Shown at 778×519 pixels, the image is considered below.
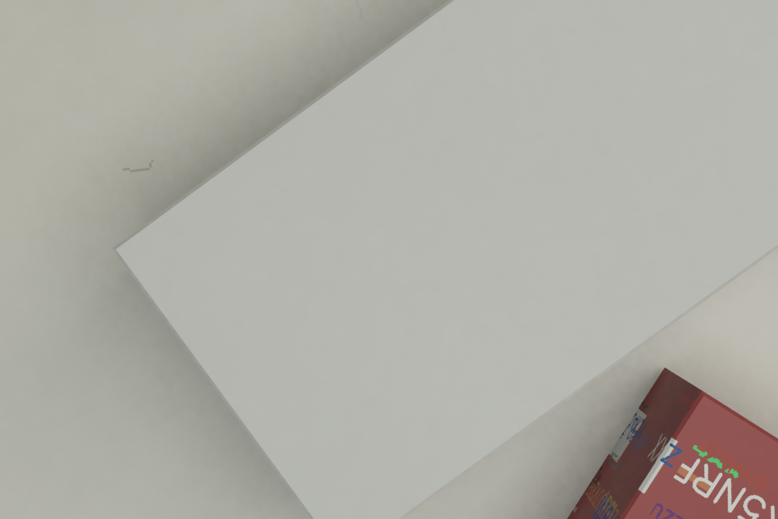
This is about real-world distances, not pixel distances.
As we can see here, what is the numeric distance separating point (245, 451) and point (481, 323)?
0.091 meters

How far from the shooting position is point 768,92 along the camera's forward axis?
311 millimetres

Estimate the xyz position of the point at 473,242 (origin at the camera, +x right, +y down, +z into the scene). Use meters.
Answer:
(0.019, -0.004, 0.313)

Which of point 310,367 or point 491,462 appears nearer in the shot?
point 310,367

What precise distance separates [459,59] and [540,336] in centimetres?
6.5

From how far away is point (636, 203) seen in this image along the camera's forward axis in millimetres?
312

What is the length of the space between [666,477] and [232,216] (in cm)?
11.6

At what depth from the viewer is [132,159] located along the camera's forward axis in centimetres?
36.9

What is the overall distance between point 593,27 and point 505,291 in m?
0.062

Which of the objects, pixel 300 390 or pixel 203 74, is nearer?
pixel 300 390

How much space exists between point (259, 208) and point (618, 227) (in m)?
0.081

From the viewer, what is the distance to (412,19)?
367mm

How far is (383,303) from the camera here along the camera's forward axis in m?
0.314

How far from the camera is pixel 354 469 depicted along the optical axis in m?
0.315

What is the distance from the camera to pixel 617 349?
313 millimetres

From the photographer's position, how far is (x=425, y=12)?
0.367m

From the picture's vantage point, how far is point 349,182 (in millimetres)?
313

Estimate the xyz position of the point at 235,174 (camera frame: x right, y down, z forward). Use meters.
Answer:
(-0.035, -0.019, 0.313)

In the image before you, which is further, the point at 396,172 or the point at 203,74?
the point at 203,74

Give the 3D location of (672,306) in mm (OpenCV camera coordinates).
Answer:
(64, 10, 313)

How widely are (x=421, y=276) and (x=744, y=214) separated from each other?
0.074 meters
